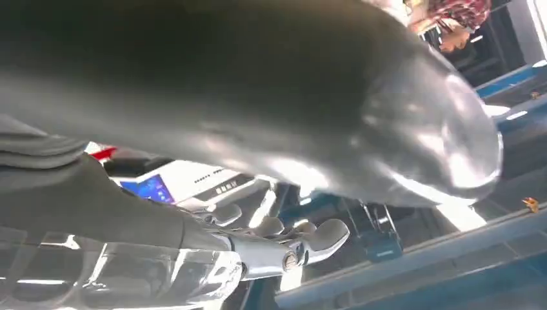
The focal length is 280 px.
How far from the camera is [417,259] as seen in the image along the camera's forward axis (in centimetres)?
217.2

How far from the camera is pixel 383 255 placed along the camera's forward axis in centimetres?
207.3

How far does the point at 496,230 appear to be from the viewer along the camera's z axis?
2.012 m

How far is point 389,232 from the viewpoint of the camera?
6.812ft

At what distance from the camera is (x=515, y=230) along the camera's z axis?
1.984 m
